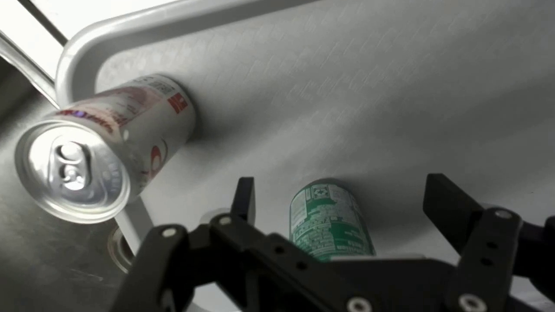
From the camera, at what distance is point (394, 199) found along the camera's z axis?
26.7 centimetres

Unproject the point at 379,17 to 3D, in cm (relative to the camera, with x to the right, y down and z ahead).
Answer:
(6.6, -9.0, 21.1)

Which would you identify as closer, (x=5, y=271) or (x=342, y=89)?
(x=342, y=89)

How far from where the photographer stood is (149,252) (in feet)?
0.317

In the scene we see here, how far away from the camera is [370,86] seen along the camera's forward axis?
229 millimetres

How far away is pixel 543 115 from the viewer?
0.233m

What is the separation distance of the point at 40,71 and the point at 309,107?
8.16 inches

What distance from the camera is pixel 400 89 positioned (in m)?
0.229

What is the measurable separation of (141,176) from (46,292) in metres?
0.502

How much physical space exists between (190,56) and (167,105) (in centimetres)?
4.9

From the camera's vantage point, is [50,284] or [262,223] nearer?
[262,223]

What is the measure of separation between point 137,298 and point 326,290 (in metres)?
0.046

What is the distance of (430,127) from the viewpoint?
240 millimetres

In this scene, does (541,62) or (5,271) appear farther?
(5,271)

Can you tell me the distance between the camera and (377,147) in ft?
0.815

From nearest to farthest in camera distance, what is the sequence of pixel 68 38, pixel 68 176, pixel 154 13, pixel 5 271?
pixel 68 176 < pixel 154 13 < pixel 68 38 < pixel 5 271

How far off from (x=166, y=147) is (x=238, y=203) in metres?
0.076

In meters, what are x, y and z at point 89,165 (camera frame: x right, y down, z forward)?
(-0.087, 0.006, 0.145)

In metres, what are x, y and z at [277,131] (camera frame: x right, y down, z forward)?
(-0.002, -0.016, 0.246)

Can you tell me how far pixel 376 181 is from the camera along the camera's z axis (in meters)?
0.260

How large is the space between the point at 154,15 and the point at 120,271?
0.442 meters

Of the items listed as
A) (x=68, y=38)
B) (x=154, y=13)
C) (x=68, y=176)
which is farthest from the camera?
(x=68, y=38)

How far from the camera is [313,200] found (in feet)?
0.760
